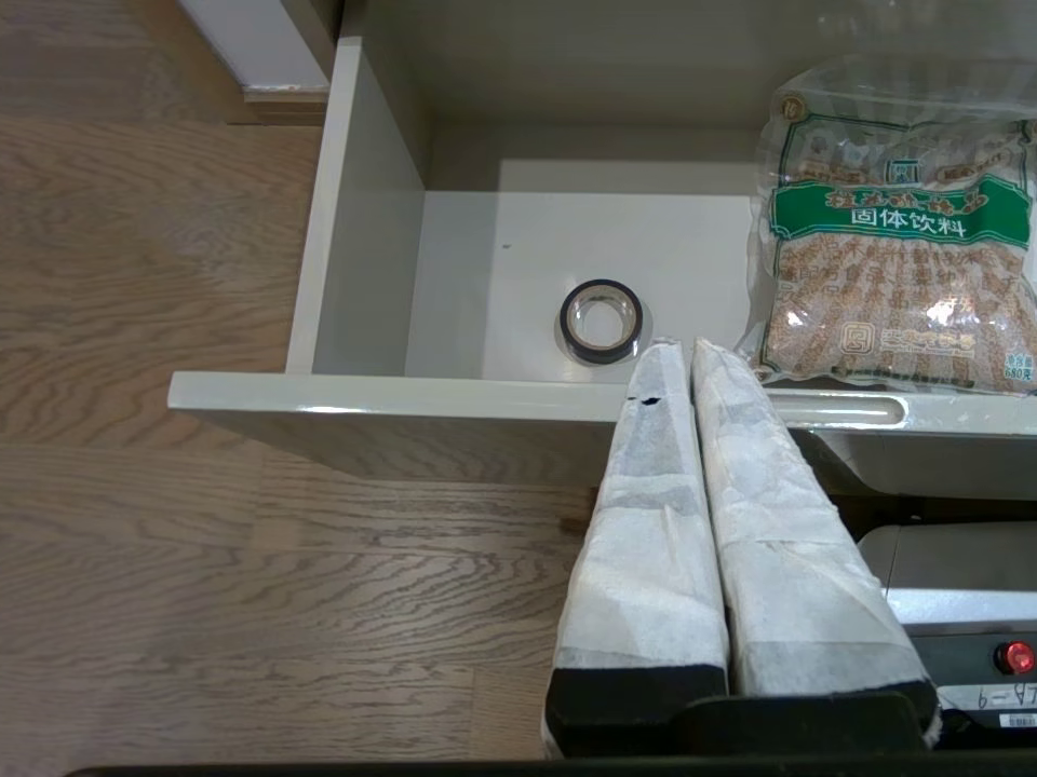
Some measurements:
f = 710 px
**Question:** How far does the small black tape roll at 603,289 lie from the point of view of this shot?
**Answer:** Approx. 0.550 m

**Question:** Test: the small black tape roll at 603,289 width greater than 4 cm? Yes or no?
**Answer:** Yes

